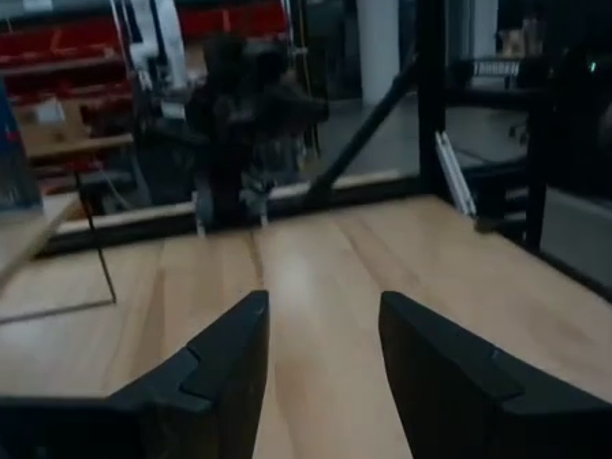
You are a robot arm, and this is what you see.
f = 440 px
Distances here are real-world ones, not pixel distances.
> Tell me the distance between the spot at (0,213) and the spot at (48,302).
8.2 inches
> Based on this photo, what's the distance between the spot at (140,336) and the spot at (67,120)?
98.0 inches
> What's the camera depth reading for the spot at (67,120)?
99.1 inches
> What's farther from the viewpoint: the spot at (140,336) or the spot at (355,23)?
the spot at (355,23)
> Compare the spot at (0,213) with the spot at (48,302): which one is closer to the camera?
the spot at (0,213)
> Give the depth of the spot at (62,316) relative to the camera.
21.0 inches
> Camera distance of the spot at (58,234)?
30.2 inches
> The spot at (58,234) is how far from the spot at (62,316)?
11.3 inches
